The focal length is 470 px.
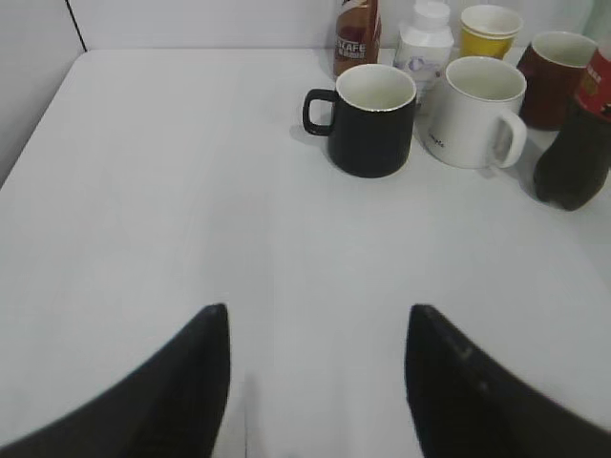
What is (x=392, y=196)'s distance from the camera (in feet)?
1.57

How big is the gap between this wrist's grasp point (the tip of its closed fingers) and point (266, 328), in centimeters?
26.4

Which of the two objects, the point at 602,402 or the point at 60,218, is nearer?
the point at 602,402

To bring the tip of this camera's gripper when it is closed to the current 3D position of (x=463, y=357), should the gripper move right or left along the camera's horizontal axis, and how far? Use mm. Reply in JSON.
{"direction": "right", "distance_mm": 28}

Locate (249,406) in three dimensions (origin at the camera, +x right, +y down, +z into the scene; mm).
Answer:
(-40, 137, 334)

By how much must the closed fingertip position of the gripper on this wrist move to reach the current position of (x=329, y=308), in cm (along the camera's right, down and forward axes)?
(1.8, 4.7, 26.8)

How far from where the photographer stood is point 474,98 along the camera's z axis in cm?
45.3

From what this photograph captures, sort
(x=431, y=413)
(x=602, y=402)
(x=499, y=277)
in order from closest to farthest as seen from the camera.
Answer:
(x=431, y=413)
(x=602, y=402)
(x=499, y=277)

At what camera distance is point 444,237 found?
0.44m

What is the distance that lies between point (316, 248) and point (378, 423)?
158 millimetres

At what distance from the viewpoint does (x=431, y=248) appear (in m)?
0.43

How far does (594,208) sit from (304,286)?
302mm

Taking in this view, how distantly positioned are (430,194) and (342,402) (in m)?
0.23

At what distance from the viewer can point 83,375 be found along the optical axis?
34.8cm

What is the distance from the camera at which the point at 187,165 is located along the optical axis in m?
0.50

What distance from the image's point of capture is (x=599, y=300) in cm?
39.7

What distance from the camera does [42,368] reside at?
0.35 metres

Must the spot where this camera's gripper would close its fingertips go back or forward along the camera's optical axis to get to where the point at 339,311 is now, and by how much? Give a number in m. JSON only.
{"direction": "forward", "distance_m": 0.266}

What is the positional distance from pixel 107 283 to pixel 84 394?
9.4 cm

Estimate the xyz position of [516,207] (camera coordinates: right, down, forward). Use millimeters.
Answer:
(208, -6, 468)

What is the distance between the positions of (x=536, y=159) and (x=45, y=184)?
1.696 feet

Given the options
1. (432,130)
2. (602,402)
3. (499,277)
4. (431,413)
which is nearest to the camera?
(431,413)

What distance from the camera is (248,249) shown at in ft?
1.41

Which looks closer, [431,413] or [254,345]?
[431,413]

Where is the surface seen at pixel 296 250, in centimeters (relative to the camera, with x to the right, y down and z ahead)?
(-0.8, 3.4, 42.8)

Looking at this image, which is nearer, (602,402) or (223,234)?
(602,402)

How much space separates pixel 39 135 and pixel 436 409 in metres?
0.56
